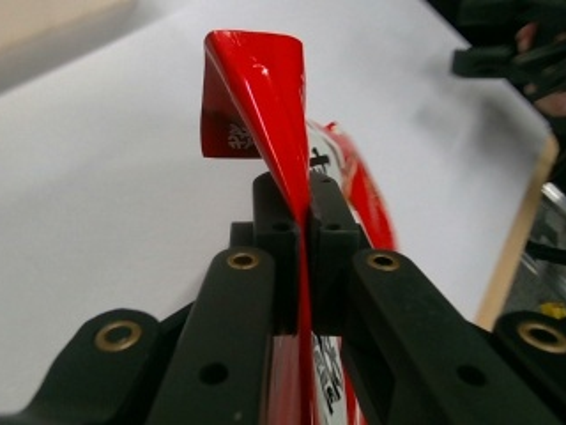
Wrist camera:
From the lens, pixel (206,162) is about 23.2 centimeters away.
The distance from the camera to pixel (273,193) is 10.3 centimeters.
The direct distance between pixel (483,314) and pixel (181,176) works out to 23.2 centimeters.
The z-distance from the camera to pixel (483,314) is 28.2 centimeters.
